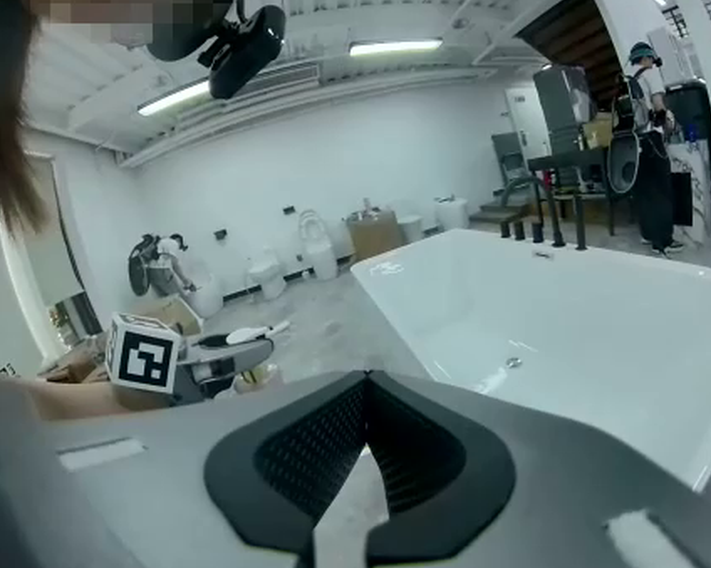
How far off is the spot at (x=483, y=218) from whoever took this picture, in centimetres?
360cm.
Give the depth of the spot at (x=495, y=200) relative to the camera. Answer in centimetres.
389cm.
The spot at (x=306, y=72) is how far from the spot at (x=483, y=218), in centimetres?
330cm.
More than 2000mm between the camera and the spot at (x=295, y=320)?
Yes.
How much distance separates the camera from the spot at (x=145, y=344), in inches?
9in.
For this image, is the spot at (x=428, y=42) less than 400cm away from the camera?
Yes.
